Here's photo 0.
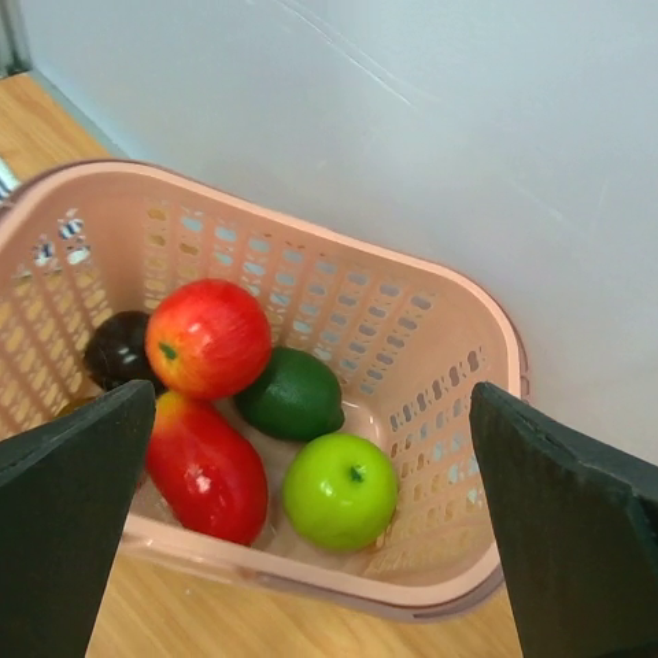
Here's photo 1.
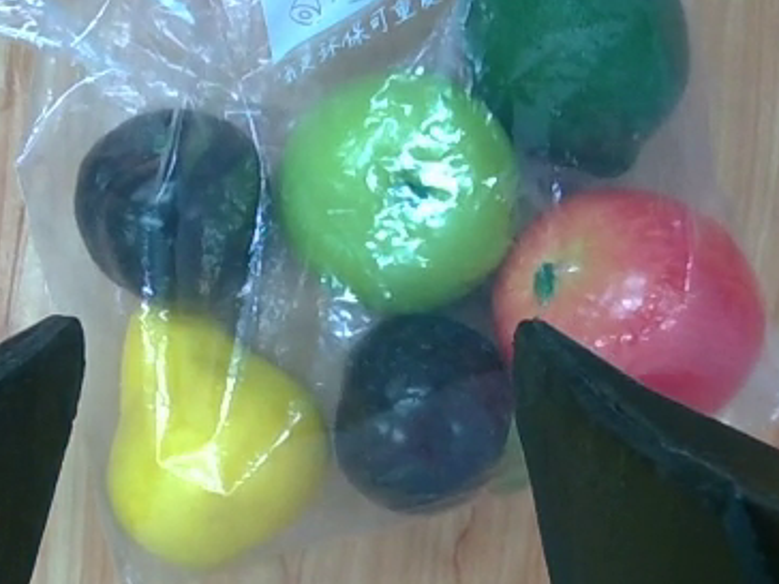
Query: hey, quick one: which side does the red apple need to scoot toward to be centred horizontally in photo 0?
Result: right
